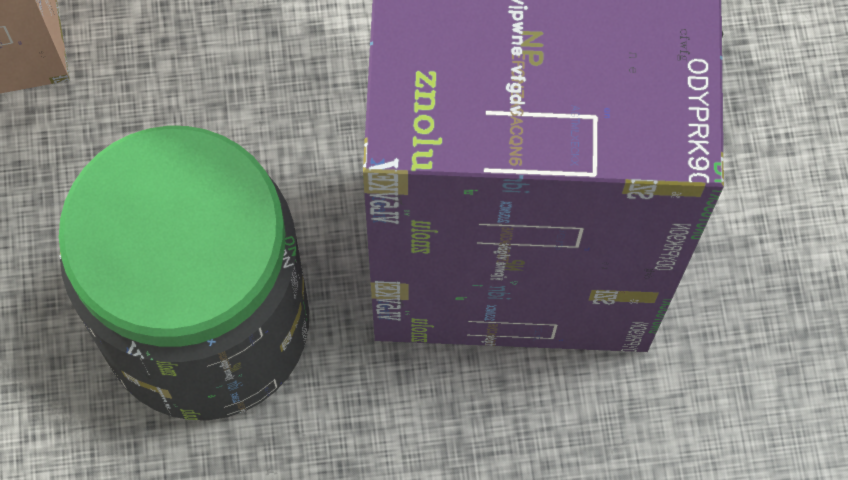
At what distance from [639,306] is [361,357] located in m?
0.108

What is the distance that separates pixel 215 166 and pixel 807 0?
258mm

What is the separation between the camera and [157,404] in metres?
0.622

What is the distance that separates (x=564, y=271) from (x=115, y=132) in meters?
0.198

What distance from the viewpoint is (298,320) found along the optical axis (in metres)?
0.610

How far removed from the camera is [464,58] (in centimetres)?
50.0

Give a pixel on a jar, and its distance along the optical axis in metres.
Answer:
[186,271], 0.548 metres

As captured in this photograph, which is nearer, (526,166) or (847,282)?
(526,166)

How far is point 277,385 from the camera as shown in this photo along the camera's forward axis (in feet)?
2.077

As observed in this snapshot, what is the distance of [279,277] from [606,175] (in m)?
0.124

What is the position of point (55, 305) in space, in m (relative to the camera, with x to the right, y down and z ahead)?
(-0.132, 0.023, 0.653)

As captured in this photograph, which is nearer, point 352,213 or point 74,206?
point 74,206

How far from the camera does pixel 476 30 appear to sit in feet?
1.651

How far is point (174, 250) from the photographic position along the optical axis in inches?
21.67

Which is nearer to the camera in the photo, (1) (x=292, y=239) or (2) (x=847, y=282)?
(1) (x=292, y=239)

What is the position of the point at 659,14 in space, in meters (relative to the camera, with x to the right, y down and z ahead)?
(0.065, -0.062, 0.505)

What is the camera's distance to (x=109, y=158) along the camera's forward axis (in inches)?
22.05

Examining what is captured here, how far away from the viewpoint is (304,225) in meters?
0.663
